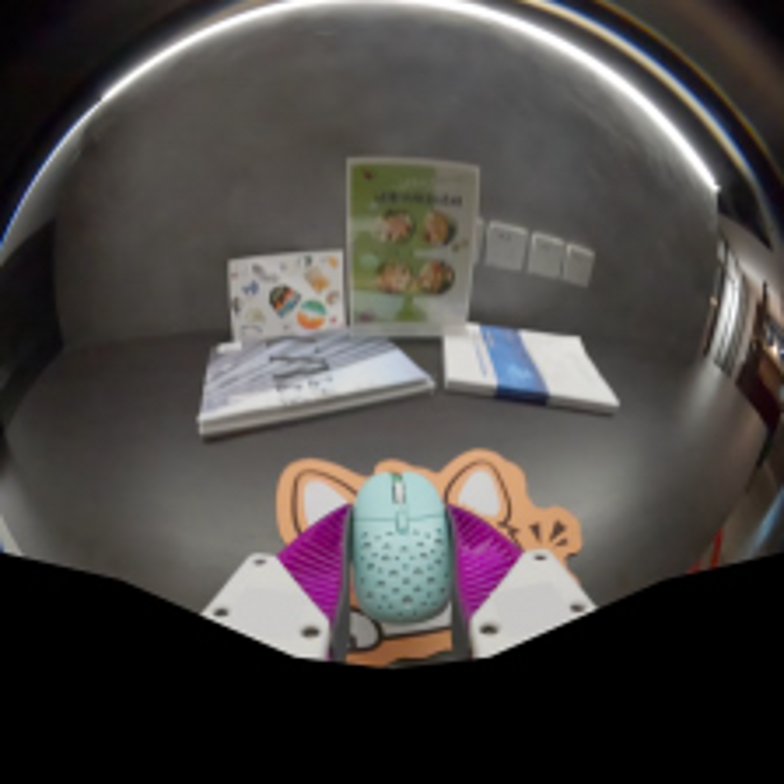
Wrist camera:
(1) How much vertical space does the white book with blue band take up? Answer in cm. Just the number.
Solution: 2.7
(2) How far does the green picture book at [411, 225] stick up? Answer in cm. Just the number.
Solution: 31.0
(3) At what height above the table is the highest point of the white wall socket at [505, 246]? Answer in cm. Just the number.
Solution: 22.7
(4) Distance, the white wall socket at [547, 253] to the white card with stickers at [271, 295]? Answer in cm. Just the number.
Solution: 57.1
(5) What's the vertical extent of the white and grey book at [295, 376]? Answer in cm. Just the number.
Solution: 2.4
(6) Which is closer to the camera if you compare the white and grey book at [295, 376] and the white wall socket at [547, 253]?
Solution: white and grey book
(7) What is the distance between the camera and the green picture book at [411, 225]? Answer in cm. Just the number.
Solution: 44.0
